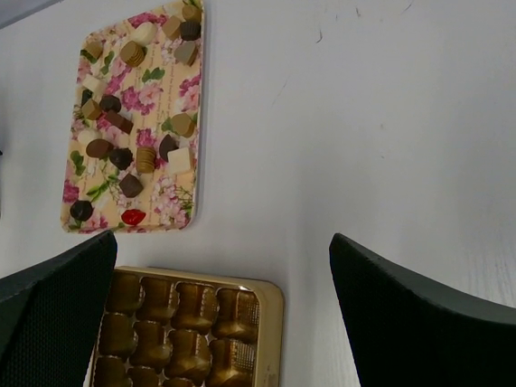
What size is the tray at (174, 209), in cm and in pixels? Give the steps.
Physical span ≈ 29.8 cm
Opposite edges: (126, 232), (141, 12)
Apparent span = √((141 - 126)² + (232 - 12)²) = 221 px
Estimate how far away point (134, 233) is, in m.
0.43
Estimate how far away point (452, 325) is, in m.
0.07
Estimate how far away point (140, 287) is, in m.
0.35
